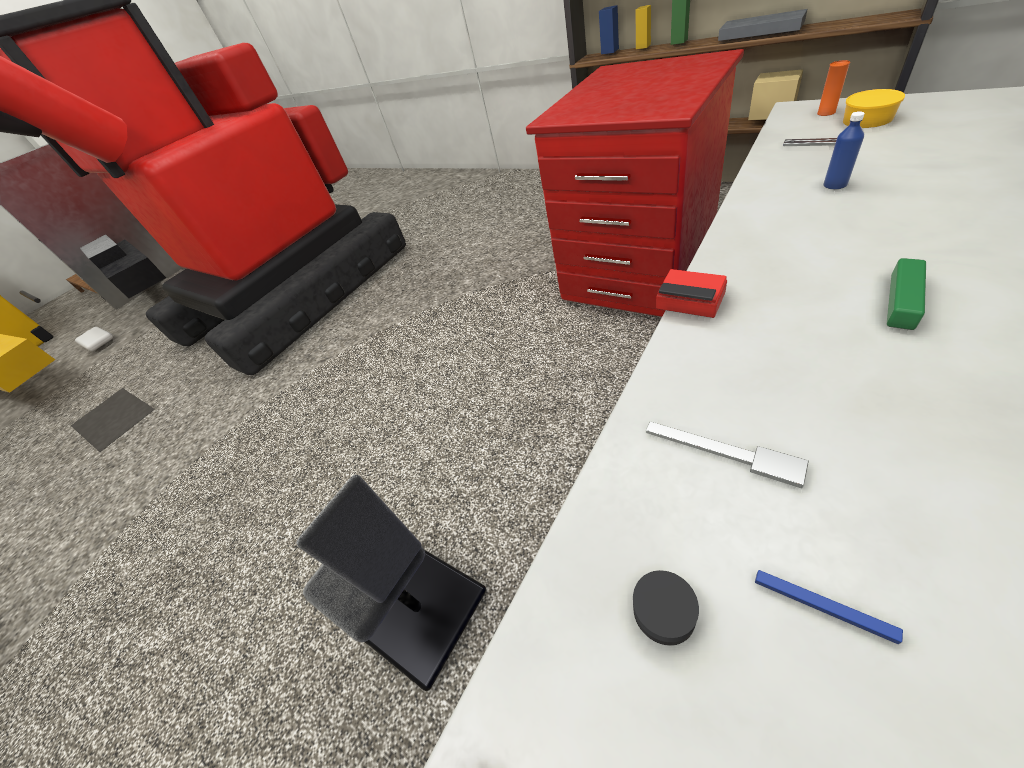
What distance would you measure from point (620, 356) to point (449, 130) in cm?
379.9

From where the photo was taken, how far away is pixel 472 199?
172.48 inches

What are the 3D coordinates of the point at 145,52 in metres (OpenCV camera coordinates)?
(-2.164, -1.958, 2.521)

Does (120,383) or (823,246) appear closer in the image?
(823,246)

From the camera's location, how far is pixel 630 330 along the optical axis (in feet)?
8.40

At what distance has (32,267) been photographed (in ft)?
16.03

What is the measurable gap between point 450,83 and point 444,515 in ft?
14.46

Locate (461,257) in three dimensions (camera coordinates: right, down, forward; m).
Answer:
(-0.427, -1.071, 3.613)

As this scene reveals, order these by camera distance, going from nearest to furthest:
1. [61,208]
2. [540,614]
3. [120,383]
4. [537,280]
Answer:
1. [540,614]
2. [537,280]
3. [120,383]
4. [61,208]

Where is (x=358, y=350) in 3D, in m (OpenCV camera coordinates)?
(-1.090, -0.238, 3.030)

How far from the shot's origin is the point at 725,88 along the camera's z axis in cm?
216.9

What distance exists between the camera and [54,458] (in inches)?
116.23

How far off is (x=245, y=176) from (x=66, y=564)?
2511 mm

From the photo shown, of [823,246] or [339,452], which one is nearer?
[823,246]

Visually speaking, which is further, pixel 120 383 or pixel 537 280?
pixel 120 383

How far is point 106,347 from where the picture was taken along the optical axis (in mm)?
3926

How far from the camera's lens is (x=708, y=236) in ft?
4.67

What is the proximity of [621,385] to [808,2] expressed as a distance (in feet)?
8.49

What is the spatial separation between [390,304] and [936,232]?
119.99 inches

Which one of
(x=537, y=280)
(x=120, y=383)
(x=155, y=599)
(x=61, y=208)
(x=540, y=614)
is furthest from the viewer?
(x=61, y=208)

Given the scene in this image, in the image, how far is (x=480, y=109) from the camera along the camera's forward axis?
4409 millimetres

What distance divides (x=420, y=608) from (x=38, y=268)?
645.3 cm

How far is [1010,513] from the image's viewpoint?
0.71m
